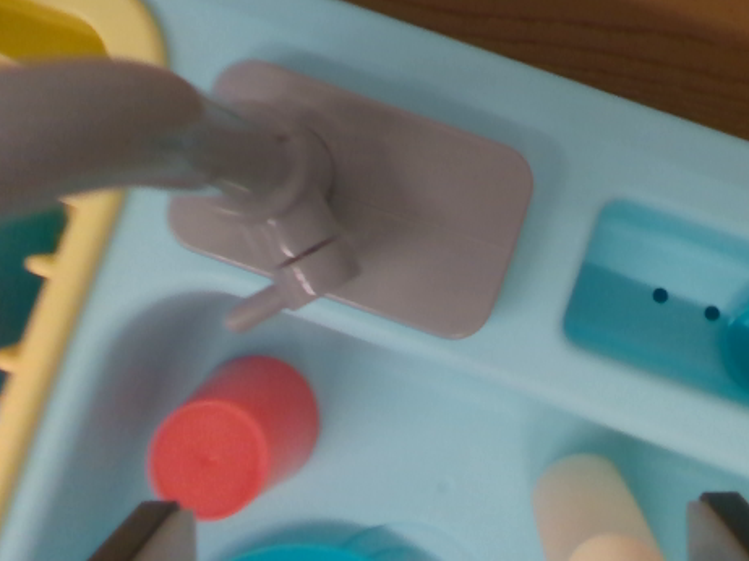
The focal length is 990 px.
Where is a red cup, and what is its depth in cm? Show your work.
Pixel: (242, 435)
Opposite edges: (192, 396), (274, 483)
Size in the image = sqrt((274 - 192)^2 + (483 - 396)^2) = 120 px
Real size ≈ 3.3 cm
Depth = focal length * real size / size in the image = 990 * 3.3 / 120 = 27.2 cm
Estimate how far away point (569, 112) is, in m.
0.260
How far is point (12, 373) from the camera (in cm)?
24.8
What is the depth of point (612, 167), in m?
0.258
